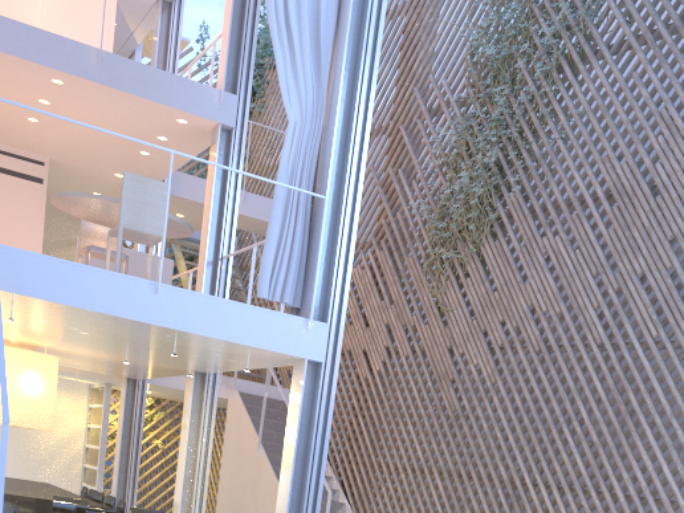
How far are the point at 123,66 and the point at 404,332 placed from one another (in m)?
2.33

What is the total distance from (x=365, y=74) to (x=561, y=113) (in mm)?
1972

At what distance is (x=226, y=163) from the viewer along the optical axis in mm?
7108

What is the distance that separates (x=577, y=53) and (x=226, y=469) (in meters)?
3.86

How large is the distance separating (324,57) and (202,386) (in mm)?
2231

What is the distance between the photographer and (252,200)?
922 centimetres

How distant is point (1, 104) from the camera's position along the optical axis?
7575mm

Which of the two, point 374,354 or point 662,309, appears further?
point 374,354

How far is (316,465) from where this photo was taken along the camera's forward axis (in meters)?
5.05

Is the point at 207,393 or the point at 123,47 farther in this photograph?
the point at 123,47

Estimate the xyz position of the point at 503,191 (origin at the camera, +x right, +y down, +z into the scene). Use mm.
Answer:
(972, -367, 7281)

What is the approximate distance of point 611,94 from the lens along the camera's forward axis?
6.60m

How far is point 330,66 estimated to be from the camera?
17.9 ft

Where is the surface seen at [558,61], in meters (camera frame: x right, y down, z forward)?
(1.24, -1.02, 7.13)

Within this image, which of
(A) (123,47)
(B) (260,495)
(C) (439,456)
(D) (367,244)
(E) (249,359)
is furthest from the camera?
(A) (123,47)

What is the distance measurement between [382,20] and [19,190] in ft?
13.0

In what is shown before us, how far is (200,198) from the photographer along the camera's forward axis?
9.07m

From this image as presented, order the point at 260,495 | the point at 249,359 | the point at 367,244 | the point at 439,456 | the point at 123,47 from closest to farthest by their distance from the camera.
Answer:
1. the point at 249,359
2. the point at 439,456
3. the point at 260,495
4. the point at 367,244
5. the point at 123,47

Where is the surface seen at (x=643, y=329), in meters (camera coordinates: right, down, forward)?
(1.53, 0.32, 5.86)

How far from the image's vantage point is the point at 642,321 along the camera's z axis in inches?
232

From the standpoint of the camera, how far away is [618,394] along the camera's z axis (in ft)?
19.3

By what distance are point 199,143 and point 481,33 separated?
5.85 feet

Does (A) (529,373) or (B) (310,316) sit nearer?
(B) (310,316)
